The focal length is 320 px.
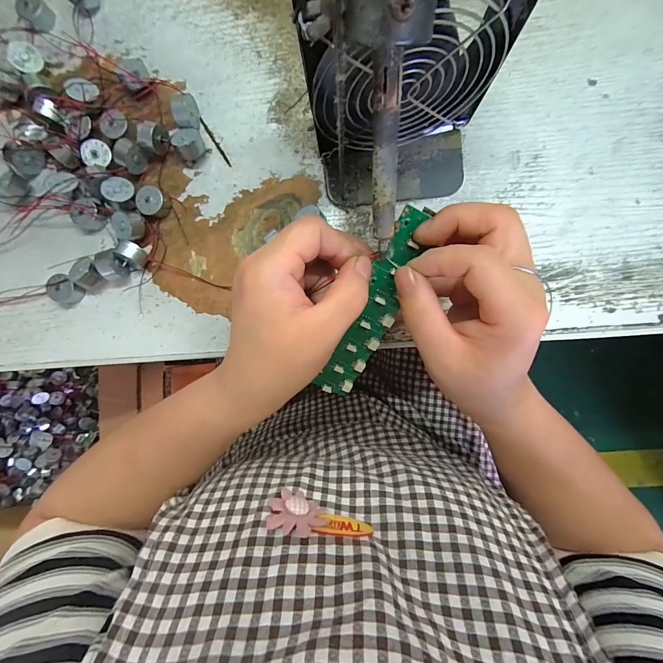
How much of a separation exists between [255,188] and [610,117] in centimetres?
28.8

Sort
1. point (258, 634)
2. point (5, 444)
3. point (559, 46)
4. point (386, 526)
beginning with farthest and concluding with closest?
1. point (5, 444)
2. point (559, 46)
3. point (386, 526)
4. point (258, 634)

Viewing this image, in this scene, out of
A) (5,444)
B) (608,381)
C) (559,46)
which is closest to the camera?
(559,46)

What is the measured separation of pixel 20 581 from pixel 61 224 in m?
0.26

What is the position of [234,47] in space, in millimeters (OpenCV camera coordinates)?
(-82, -241, 273)

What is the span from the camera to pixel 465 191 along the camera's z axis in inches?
10.21

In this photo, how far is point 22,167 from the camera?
0.870 feet

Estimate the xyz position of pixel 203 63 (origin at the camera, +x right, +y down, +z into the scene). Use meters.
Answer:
(-0.109, -0.229, 0.274)

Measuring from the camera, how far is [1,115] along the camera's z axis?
280mm

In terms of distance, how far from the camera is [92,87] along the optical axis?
10.39 inches

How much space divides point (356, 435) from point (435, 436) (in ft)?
0.41

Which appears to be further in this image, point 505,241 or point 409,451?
point 409,451

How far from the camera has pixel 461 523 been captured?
196 mm

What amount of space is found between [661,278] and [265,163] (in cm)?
32.9

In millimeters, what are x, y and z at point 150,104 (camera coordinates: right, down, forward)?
(-154, -192, 272)

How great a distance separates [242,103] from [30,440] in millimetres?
671

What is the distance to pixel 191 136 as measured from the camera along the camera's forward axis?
0.26 meters

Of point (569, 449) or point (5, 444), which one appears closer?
point (569, 449)

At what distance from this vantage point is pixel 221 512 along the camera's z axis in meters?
0.20

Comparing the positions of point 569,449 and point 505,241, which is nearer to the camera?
point 505,241

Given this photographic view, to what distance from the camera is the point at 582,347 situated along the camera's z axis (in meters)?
0.99

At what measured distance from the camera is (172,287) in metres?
0.27

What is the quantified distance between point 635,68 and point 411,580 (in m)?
0.40
